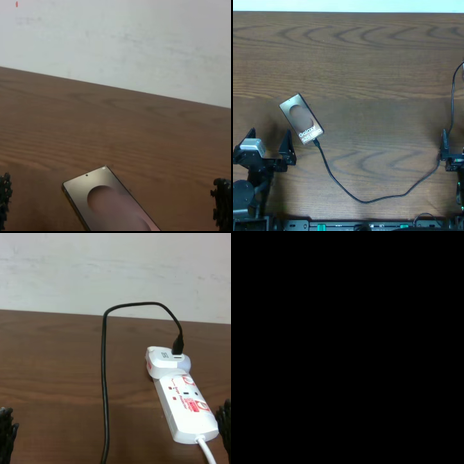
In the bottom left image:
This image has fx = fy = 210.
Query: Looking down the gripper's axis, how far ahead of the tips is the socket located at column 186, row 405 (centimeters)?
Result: ~16.5 cm
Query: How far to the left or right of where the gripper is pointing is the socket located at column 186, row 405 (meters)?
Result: right by 0.111 m
